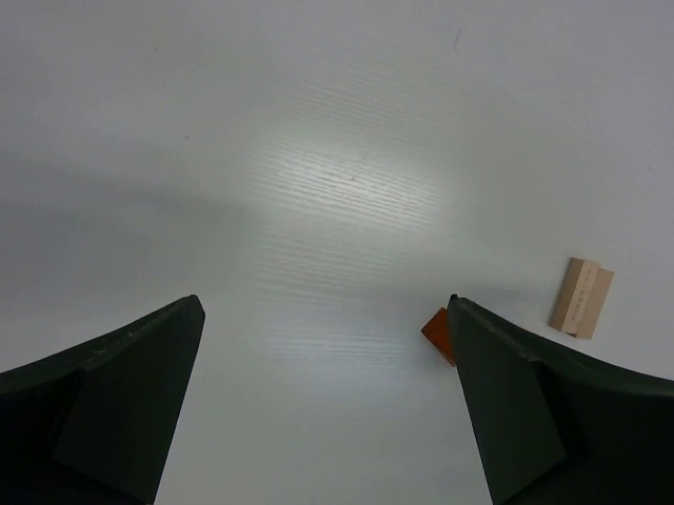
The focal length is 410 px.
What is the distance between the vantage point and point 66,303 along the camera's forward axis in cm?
25.8

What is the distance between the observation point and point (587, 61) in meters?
0.36

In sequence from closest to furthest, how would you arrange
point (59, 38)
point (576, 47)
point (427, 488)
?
point (59, 38)
point (576, 47)
point (427, 488)

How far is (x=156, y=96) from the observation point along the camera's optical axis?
0.819 feet

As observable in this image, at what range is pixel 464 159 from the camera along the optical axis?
1.107 ft

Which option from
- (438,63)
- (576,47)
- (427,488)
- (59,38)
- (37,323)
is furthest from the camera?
(427,488)

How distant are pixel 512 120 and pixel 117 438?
35.4 cm

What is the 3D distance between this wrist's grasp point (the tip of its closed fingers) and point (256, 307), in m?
0.17

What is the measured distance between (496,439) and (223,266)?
0.737 feet

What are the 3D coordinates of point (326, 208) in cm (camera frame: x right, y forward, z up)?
(-1.0, 30.5, 3.3)

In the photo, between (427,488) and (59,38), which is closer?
(59,38)

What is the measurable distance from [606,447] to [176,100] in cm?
26.9

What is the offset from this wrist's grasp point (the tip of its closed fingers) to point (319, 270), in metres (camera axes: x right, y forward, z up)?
(-0.009, 0.165, 0.005)

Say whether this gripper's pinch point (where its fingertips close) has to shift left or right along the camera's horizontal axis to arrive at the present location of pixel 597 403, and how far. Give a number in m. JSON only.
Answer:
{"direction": "right", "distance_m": 0.045}

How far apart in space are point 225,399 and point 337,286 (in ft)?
0.39

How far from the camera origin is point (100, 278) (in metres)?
0.26

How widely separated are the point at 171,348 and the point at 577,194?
0.40 metres

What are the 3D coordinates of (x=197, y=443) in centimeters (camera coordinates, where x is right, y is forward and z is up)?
(-10.9, 31.2, -14.5)

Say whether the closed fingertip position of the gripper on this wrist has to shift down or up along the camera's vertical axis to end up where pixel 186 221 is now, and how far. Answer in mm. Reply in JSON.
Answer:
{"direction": "up", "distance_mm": 39}

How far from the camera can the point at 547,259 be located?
39.7 centimetres

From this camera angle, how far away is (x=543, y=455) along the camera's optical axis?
0.08 meters

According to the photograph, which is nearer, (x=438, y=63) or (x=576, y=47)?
(x=438, y=63)

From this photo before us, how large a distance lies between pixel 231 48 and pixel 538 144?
10.47 inches

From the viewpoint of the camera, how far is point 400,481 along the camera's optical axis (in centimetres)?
39.6

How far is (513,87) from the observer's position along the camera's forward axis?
0.34m

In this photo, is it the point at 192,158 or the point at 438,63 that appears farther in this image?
the point at 438,63

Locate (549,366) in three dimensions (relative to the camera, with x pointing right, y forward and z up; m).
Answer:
(0.041, 0.080, -0.022)
